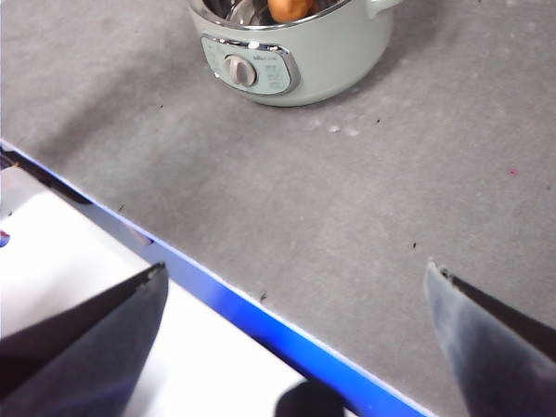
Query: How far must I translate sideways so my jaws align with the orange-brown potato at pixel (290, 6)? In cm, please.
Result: Left by 1.6 centimeters.
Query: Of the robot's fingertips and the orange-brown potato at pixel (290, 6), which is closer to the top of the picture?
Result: The orange-brown potato at pixel (290, 6).
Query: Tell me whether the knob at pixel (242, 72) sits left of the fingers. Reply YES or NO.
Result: YES.
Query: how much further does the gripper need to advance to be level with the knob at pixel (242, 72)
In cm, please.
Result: 36.7 centimeters.
